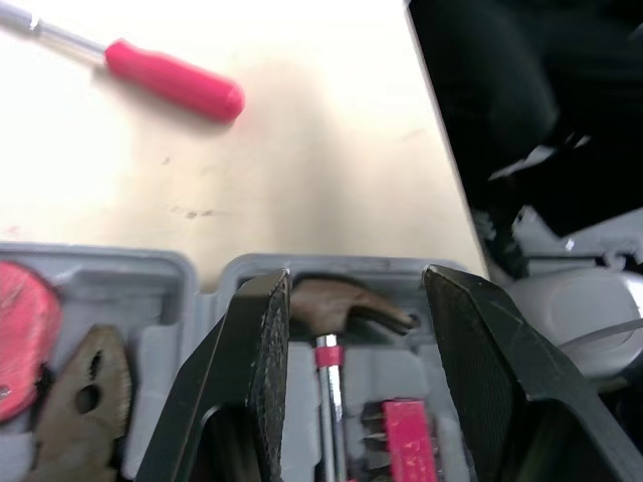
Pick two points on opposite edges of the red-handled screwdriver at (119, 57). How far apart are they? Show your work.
Physical span ≈ 2.1 cm
Edges: (113, 74), (126, 42)
Span in the image = sqrt((126 - 113)^2 + (74 - 42)^2) = 35 px
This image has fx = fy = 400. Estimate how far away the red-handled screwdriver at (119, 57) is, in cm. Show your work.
Distance from the camera = focal length * physical span / span in the image = 400 * 2.1 / 35 = 24.0 cm
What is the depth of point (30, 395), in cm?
13.9
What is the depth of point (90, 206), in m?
0.197
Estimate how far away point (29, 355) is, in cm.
14.4
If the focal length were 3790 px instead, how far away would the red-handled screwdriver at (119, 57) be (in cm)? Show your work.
Distance from the camera = focal length * physical span / span in the image = 3790 * 2.1 / 35 = 227.4 cm
